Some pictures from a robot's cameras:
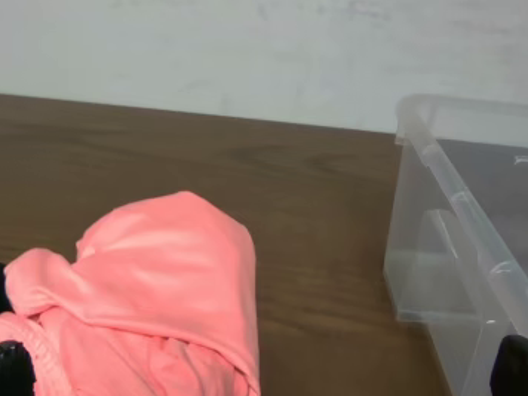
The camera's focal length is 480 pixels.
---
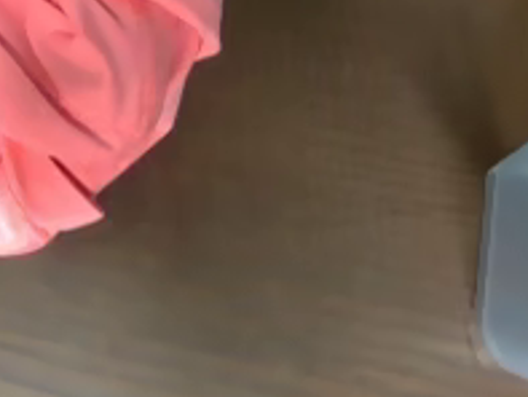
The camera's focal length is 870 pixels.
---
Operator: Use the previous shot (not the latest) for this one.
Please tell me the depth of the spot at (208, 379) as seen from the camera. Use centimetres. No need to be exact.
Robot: 23
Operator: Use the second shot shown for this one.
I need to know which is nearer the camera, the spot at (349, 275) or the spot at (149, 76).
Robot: spot at (149, 76)
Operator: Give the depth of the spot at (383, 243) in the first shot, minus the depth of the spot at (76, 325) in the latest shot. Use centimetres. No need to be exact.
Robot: 14
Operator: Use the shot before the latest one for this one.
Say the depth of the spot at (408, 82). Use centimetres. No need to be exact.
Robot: 59
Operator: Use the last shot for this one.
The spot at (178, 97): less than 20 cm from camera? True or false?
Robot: false
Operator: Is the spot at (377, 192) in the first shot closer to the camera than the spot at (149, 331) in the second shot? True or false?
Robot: false
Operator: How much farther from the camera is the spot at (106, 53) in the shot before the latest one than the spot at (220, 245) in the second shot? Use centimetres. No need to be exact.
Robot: 29
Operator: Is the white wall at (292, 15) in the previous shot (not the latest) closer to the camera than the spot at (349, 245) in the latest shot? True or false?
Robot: false
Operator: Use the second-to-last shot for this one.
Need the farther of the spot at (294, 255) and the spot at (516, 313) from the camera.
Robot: spot at (294, 255)
